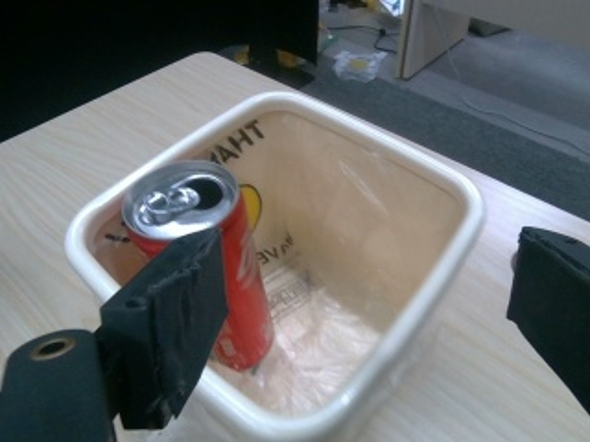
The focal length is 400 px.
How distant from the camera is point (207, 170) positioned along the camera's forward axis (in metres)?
0.210

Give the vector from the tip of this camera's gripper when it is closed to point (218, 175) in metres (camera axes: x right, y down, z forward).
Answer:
(-0.057, -0.031, 0.095)

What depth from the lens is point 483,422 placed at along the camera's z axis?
25.7cm

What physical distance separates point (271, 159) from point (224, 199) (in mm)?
97

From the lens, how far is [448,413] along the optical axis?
26.3cm

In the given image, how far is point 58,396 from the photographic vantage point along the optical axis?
0.174 ft

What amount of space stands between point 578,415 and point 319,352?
0.598 ft

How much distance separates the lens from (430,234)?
0.235 m

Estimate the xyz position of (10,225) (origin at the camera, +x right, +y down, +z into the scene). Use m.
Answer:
(-0.269, 0.004, 0.403)

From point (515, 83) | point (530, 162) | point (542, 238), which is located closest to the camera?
point (542, 238)

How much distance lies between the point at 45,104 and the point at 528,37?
2.161m

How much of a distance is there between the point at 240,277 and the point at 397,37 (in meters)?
2.104

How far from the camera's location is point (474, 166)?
4.498 ft

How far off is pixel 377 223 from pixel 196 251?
7.65 inches

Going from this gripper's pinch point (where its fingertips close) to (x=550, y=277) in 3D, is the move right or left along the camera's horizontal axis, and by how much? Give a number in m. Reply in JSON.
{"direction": "right", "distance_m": 0.033}

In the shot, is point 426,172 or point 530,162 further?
point 530,162

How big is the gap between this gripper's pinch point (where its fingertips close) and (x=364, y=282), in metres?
0.207

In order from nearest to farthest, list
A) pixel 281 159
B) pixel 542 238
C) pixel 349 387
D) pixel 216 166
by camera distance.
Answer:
1. pixel 542 238
2. pixel 349 387
3. pixel 216 166
4. pixel 281 159

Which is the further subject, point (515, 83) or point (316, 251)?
point (515, 83)

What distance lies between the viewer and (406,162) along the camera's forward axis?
0.219 metres

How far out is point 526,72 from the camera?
1751 mm

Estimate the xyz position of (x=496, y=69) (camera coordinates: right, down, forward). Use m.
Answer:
(0.938, -0.707, 1.776)

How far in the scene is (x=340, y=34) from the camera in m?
2.051

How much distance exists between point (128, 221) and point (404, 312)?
5.02 inches

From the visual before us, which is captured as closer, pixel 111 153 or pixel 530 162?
pixel 111 153

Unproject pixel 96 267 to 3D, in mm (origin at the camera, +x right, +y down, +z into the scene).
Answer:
(-84, 20, 178)

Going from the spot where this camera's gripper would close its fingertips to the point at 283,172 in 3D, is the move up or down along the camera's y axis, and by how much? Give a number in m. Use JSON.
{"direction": "up", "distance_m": 0.044}
